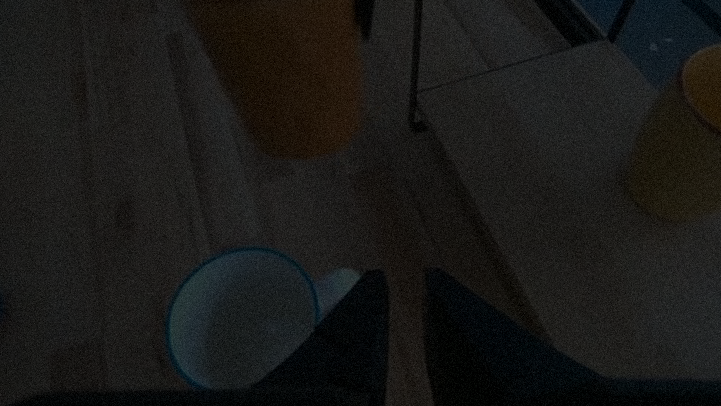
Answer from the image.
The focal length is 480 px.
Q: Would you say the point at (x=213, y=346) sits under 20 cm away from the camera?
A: no
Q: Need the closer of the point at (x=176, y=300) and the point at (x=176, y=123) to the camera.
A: point at (x=176, y=300)
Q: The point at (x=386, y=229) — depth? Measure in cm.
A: 41
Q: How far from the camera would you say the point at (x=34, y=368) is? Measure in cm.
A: 36
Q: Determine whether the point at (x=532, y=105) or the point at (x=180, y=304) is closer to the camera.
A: point at (x=180, y=304)
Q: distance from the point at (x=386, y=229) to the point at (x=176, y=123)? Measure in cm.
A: 24
